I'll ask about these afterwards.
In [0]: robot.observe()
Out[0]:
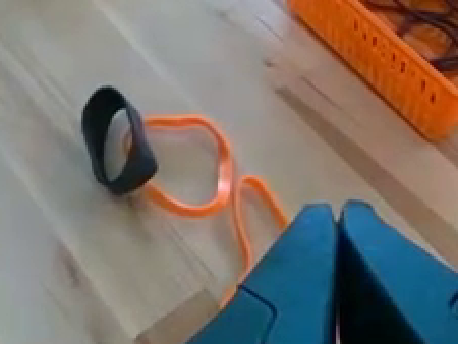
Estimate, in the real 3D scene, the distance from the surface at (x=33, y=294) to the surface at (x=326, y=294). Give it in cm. 24.5 cm
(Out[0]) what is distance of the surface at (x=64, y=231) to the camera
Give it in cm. 31.2 cm
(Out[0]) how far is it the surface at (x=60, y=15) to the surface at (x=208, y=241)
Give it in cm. 17.0 cm
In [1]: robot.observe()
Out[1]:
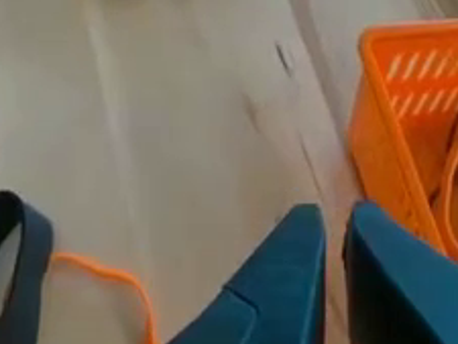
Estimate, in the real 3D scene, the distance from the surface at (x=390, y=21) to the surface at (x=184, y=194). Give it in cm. 12.8 cm
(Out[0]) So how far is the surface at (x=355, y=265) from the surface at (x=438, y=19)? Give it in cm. 33.6 cm
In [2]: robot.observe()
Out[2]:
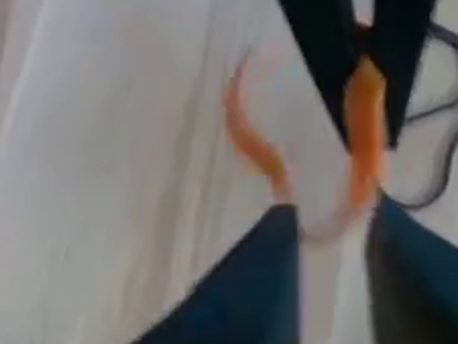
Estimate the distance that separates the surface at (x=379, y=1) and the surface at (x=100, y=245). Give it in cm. 16.6 cm
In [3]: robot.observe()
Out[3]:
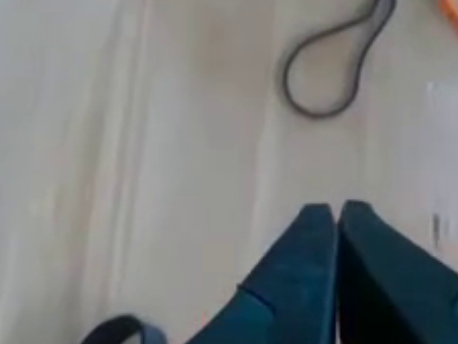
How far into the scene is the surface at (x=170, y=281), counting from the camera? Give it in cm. 26.1 cm
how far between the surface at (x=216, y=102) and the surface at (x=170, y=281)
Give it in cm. 7.5 cm
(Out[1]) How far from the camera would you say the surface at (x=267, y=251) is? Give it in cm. 8.4 cm
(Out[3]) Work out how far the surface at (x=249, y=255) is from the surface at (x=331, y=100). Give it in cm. 7.3 cm
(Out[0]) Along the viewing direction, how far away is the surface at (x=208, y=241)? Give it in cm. 31.1 cm
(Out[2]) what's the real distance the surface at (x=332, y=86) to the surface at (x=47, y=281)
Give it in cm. 15.9 cm
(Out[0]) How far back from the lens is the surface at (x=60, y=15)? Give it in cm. 38.7 cm
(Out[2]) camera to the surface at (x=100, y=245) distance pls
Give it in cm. 24.4 cm
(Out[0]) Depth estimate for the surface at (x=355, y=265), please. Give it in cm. 8.4 cm
